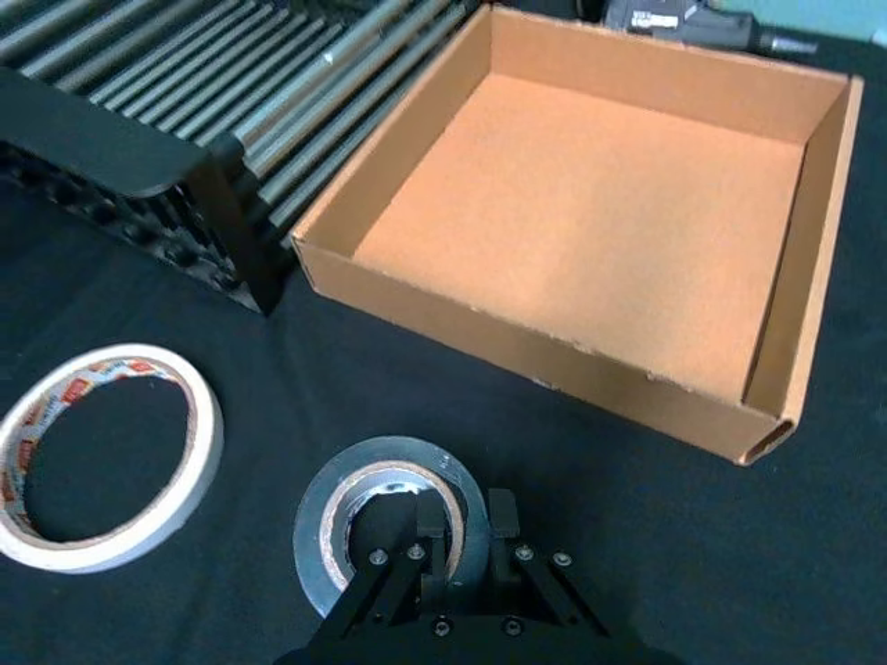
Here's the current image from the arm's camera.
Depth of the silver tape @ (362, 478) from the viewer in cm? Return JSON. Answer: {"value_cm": 18.7}
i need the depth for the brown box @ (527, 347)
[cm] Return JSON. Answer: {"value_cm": 21.0}
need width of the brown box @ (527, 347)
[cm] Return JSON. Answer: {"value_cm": 20.6}
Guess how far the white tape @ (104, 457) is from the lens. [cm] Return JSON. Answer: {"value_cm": 22.4}
